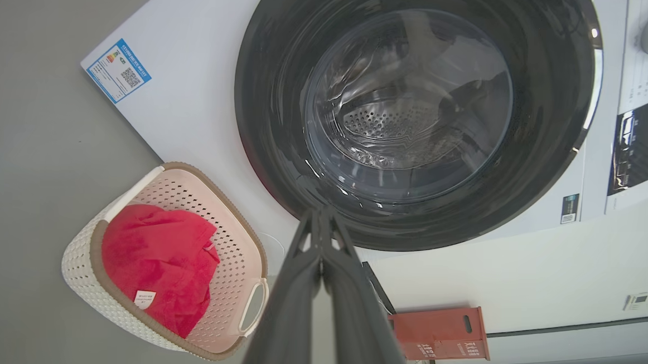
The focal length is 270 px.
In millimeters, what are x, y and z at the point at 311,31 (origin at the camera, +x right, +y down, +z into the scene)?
(-17, -194, 340)

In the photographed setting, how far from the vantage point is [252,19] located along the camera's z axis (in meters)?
0.339

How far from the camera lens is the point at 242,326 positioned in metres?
0.471

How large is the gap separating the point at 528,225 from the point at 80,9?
0.944 metres

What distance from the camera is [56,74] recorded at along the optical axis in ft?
1.413

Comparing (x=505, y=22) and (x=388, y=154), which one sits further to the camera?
(x=388, y=154)

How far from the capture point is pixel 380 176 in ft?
1.671

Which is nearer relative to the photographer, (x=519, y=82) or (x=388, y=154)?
(x=519, y=82)

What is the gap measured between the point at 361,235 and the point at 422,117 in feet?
0.796

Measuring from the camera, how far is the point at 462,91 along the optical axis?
0.399 meters

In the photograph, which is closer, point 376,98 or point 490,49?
point 490,49

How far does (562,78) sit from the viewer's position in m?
0.321

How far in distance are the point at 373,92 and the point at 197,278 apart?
45.5cm

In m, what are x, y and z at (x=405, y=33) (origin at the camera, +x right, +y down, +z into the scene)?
(0.109, -0.201, 0.356)

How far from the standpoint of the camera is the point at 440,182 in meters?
0.469

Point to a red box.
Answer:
(441, 333)

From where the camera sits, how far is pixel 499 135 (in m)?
0.388

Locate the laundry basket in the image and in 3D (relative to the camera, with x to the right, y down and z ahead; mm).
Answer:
(87, 279), at (-288, 120, 322)

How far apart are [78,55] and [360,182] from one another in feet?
1.871
